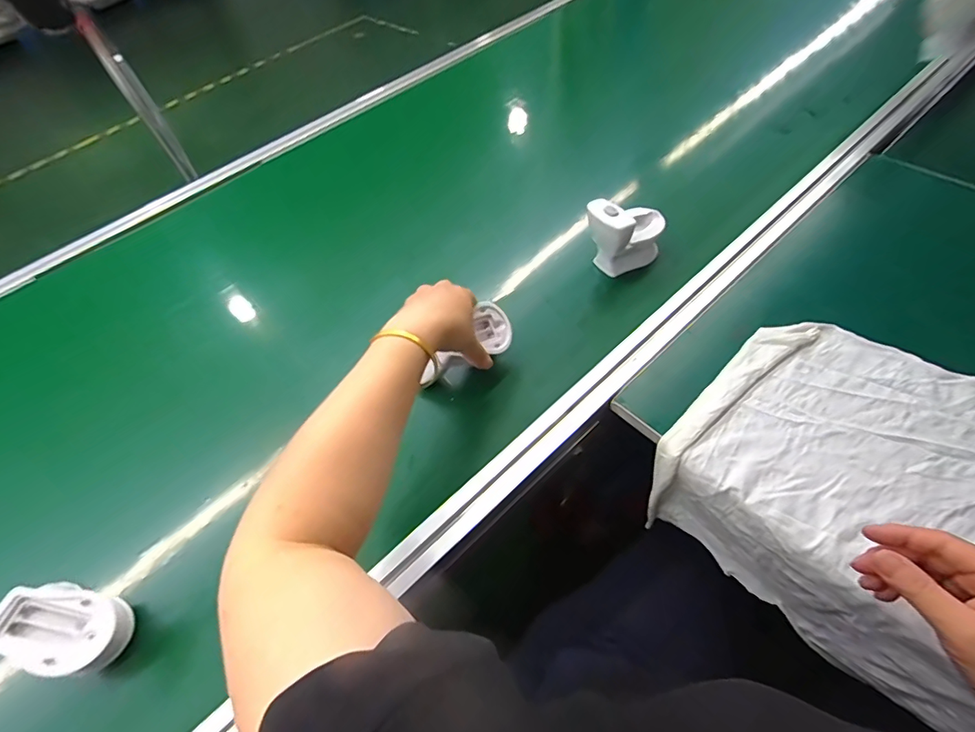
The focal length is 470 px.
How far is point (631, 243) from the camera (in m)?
0.588
